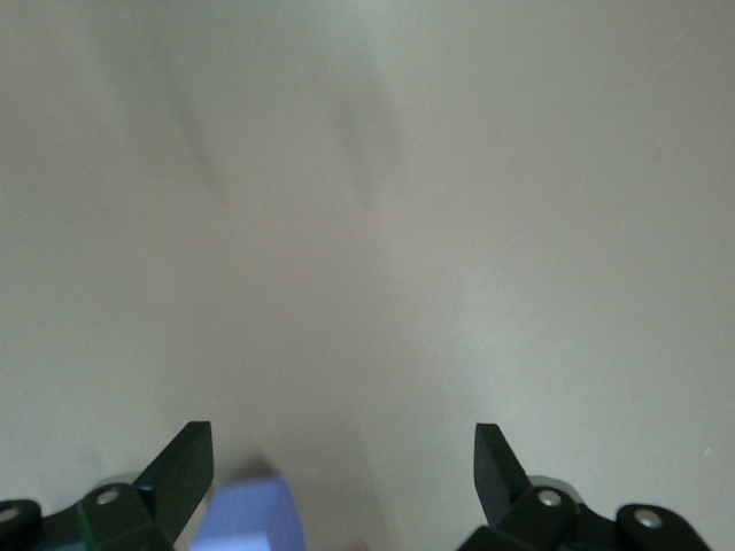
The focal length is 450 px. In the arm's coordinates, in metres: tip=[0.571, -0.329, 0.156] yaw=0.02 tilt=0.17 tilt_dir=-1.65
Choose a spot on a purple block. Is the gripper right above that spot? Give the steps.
Purple block: pixel (250, 515)
Spot straight below the gripper: (360, 309)
Error right in the picture ≈ -0.084 m
Error up in the picture ≈ -0.148 m
Picture right, in the arm's axes = (cos(yaw), sin(yaw)) = (cos(0.02), sin(0.02)) = (1.000, 0.020)
Picture up, in the arm's axes = (-sin(yaw), cos(yaw)) = (-0.020, 1.000)
Move = error right × picture right + error up × picture up = -0.084 × (1.000, 0.020) + (-0.148) × (-0.020, 1.000) = (-0.081, -0.150) m
New position = tip + move = (0.571, -0.329) + (-0.081, -0.150) = (0.490, -0.479) m
Distance to move = √((-0.081)² + (-0.150)²) = 0.170 m
Lined up (within 0.02 m)? 0.170 ≥ 0.02, so no
